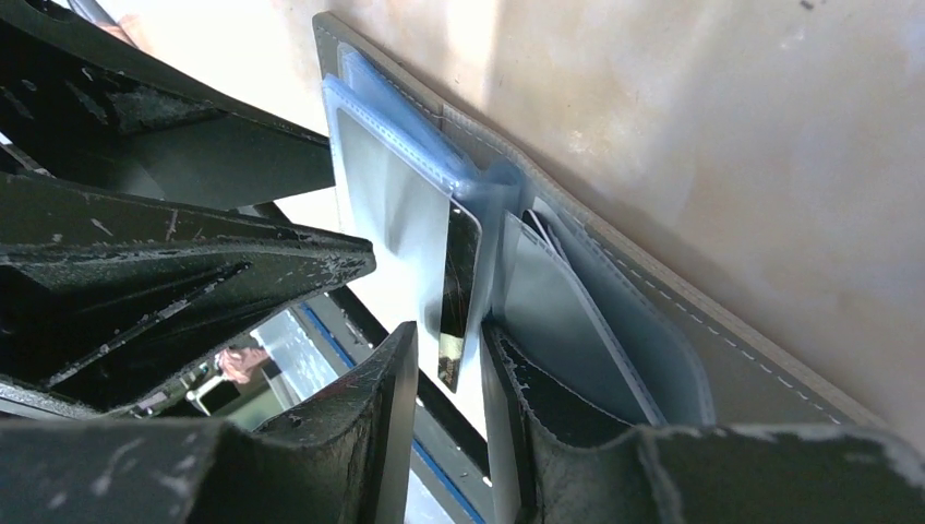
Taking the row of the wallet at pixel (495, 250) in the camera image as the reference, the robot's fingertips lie below it.
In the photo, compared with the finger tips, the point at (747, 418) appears lower.
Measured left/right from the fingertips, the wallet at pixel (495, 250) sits 12 millimetres to the right.
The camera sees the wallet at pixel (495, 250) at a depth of 110 millimetres.
